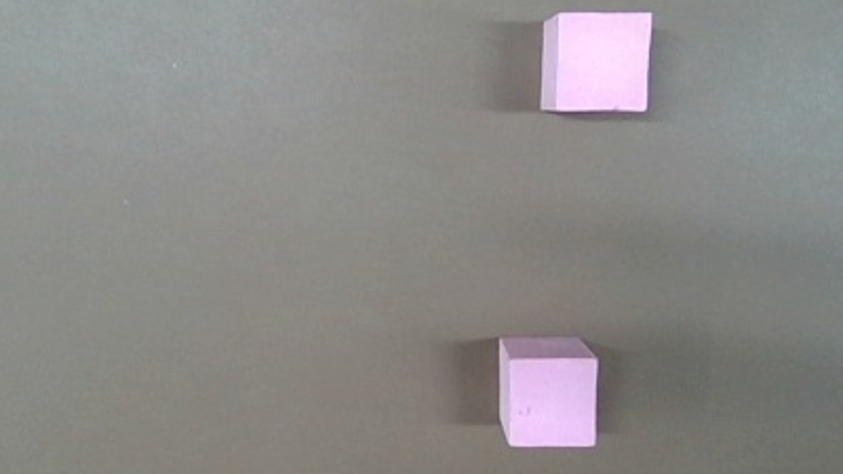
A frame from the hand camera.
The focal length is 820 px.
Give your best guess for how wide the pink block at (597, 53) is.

6.8 centimetres

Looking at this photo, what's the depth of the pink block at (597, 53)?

52.7 centimetres

